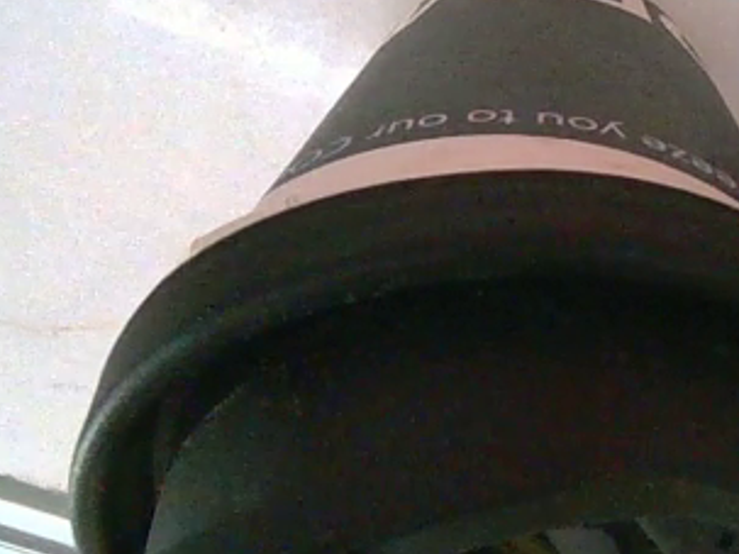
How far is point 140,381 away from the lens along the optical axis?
0.085 m

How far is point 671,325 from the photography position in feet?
0.240

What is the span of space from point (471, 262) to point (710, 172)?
30mm

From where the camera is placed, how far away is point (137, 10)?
18.7cm

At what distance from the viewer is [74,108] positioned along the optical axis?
7.95 inches

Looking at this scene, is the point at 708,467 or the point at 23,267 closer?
the point at 708,467

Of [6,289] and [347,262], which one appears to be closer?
[347,262]

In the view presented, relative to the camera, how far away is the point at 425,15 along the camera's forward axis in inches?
5.84

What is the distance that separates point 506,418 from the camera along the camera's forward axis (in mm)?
69

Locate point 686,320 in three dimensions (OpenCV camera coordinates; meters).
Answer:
(0.025, 0.003, 0.074)

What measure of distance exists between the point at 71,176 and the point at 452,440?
16.0 cm

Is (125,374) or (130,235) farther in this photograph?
(130,235)

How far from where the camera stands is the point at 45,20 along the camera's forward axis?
19.2cm

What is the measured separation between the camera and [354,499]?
2.77 inches

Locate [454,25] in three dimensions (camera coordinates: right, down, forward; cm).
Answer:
(1.2, -3.5, 13.2)

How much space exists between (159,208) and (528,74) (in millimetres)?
124

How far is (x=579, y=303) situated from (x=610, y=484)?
1.6cm
